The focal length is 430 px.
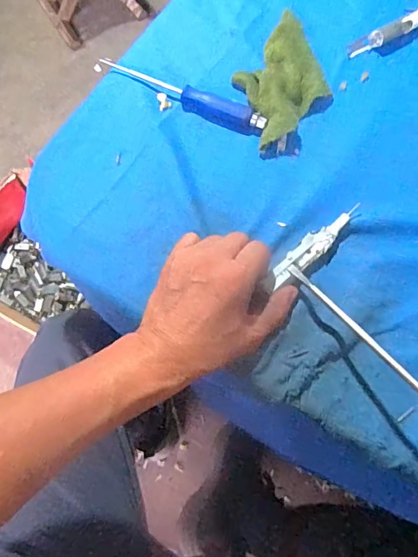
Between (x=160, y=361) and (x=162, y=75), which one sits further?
(x=162, y=75)

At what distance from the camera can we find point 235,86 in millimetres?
440

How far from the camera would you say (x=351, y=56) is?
0.464 metres

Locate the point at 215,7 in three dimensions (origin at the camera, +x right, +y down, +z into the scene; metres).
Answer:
(0.008, -0.320, 0.480)

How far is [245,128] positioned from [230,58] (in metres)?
0.101

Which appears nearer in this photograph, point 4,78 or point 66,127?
point 66,127

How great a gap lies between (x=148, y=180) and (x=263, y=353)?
0.622ft

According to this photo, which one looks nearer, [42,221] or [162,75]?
[42,221]

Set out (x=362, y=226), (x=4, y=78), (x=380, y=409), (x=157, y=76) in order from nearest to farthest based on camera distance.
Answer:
(x=380, y=409)
(x=362, y=226)
(x=157, y=76)
(x=4, y=78)

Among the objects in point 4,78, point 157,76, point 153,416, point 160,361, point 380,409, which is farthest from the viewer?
point 4,78

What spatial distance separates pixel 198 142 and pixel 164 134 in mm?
35

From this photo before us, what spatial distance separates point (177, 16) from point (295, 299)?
357 millimetres

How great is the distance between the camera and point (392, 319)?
1.228 ft

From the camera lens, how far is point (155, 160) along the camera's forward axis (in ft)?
1.355

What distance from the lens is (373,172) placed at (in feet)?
1.369

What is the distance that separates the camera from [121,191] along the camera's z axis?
40.2 cm

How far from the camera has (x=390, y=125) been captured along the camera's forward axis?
1.439ft

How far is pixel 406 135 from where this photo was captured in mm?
437

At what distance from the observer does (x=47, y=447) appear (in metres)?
0.280

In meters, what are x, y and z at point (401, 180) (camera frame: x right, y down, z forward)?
(0.185, -0.096, 0.419)

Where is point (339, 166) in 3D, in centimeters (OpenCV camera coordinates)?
(12.7, -11.0, 41.8)

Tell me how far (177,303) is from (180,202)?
0.109 m

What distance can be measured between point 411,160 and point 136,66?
0.985 ft
